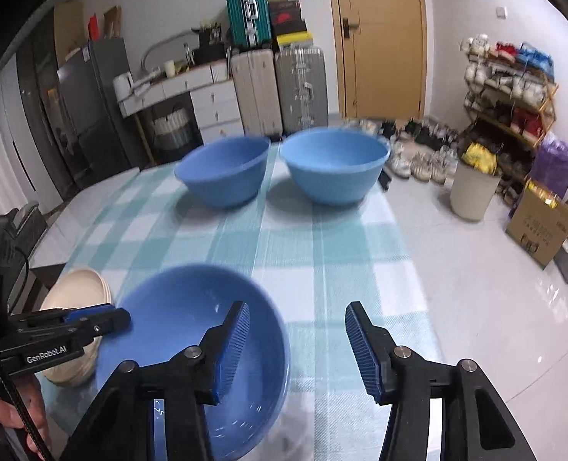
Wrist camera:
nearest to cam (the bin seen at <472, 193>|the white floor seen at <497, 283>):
The white floor.
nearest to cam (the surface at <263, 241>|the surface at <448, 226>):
The surface at <263, 241>.
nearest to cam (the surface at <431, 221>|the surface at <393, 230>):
The surface at <393, 230>.
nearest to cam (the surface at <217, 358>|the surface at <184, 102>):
The surface at <217, 358>.
